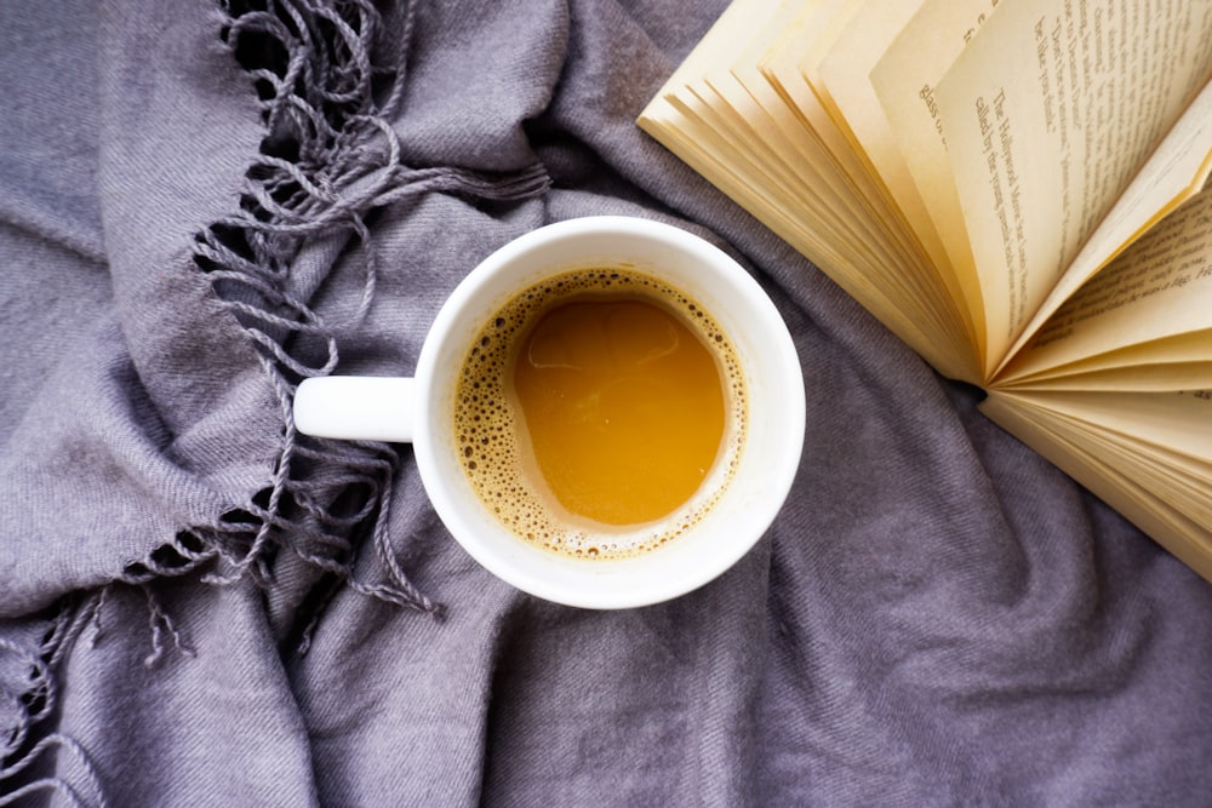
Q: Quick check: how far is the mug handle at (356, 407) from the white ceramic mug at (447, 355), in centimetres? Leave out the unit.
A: 2.4
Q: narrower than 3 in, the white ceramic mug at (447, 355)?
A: No.
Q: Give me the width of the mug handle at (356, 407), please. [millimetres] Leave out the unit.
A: 15
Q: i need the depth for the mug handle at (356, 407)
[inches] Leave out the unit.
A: 9.9
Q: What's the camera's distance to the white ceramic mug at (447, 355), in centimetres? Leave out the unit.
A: 25.7
